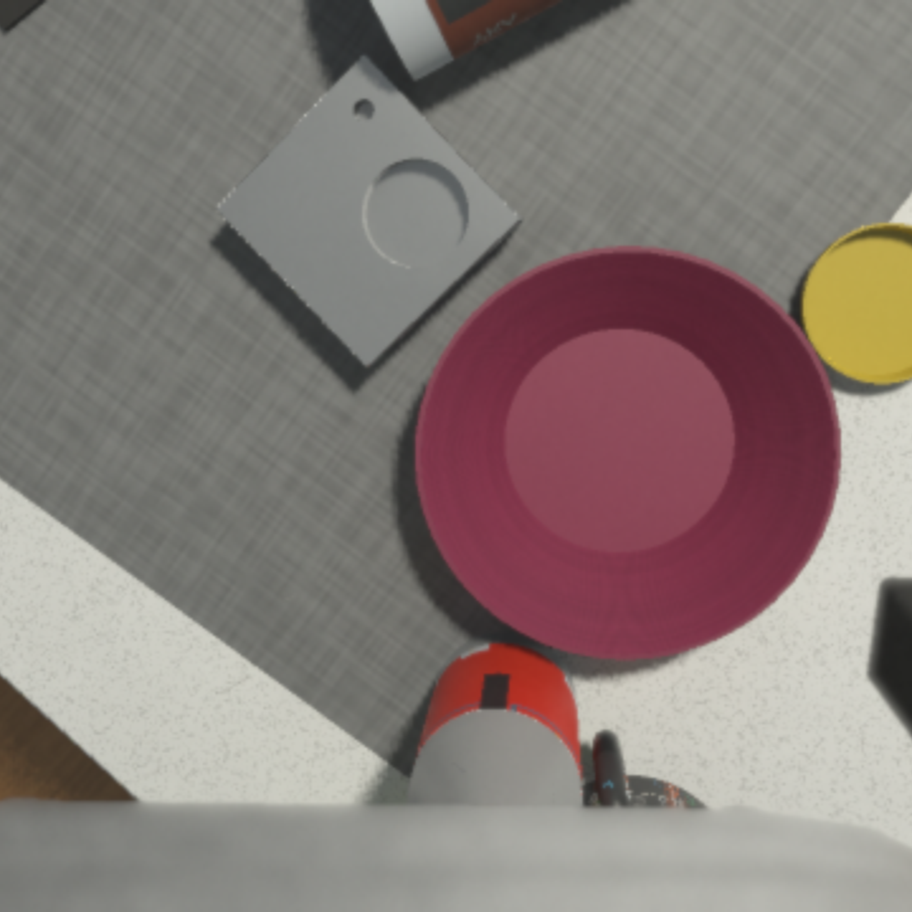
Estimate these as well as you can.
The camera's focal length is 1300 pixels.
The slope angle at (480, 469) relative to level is 53 deg.
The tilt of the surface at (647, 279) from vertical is 37 deg.
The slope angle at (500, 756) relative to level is 63 deg.
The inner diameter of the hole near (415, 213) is 4 cm.
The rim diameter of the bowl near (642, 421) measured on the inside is 14 cm.
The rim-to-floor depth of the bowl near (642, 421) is 4 cm.
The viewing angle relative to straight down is 10 deg.
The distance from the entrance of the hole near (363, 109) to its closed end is 1 cm.
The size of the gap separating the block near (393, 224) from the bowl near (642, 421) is 2 cm.
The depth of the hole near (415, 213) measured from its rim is 1 cm.
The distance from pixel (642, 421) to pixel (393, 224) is 12 cm.
